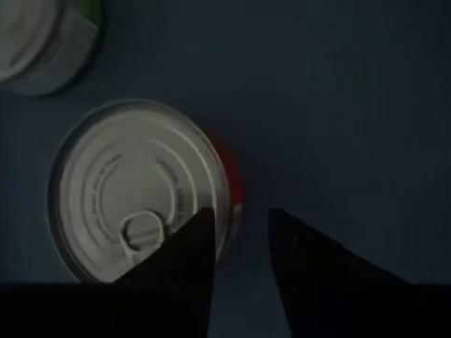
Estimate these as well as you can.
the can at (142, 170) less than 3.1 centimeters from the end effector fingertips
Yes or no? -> No.
